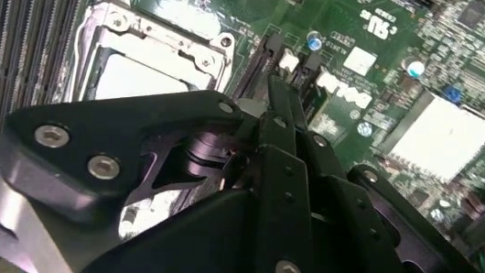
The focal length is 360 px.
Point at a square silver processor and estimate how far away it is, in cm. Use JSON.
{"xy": [439, 136], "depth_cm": 20.0}
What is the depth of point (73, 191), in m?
0.07
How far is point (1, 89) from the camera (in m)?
0.19
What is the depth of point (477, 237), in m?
0.22
